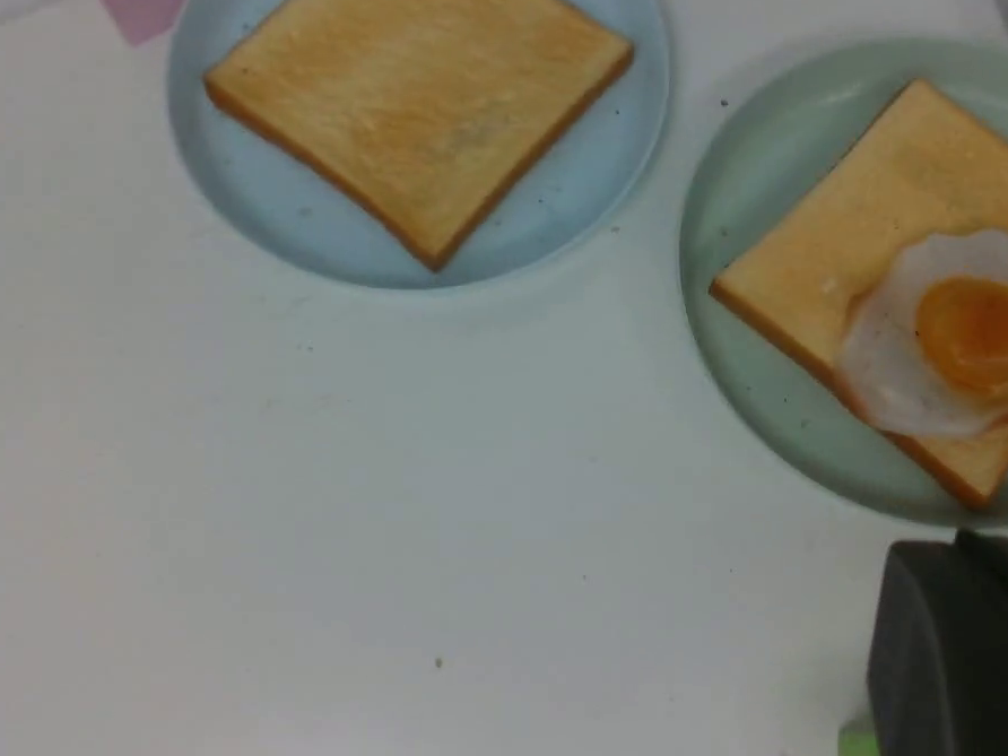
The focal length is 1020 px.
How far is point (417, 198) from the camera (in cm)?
35.8
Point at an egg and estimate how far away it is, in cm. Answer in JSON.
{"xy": [962, 333], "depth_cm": 33.4}
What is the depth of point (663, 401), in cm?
35.7
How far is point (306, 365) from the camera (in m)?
0.359
